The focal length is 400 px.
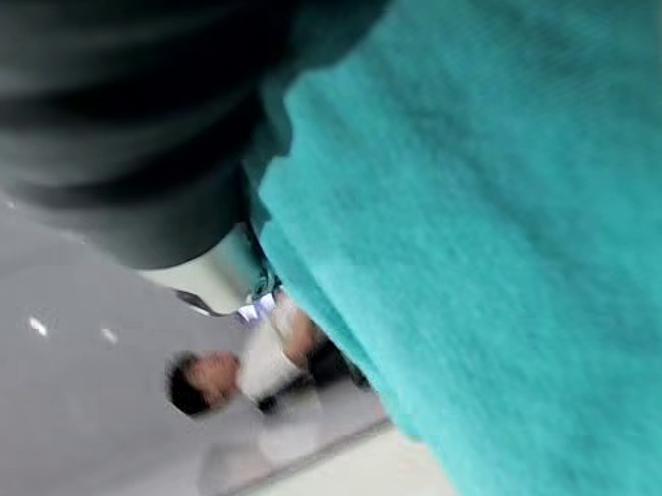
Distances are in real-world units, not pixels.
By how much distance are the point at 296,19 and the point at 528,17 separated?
3.9cm

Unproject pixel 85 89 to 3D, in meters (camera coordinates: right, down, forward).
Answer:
(-0.040, -0.026, 0.068)

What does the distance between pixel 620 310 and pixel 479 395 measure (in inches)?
1.12

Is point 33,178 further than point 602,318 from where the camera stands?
Yes

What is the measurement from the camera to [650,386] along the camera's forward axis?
0.062 m

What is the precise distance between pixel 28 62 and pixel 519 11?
7.5cm

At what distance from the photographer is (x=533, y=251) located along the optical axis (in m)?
0.067

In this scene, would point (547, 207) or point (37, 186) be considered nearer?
point (547, 207)

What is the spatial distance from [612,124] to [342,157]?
0.148 feet

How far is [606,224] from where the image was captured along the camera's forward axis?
0.204ft

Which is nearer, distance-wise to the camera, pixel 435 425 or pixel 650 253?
pixel 650 253

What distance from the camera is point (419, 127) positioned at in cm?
7.1

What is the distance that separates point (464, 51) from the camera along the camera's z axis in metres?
0.065

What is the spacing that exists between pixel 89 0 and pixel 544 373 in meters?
0.090

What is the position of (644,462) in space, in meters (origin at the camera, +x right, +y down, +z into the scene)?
(0.073, 0.050, 0.089)

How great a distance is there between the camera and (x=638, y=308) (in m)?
0.062

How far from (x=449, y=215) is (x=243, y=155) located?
0.165 feet

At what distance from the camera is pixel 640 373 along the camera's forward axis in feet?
0.207

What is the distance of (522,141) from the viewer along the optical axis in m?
0.066

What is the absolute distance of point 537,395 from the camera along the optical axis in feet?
0.228

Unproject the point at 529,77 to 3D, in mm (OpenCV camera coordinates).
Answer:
(31, -27, 62)
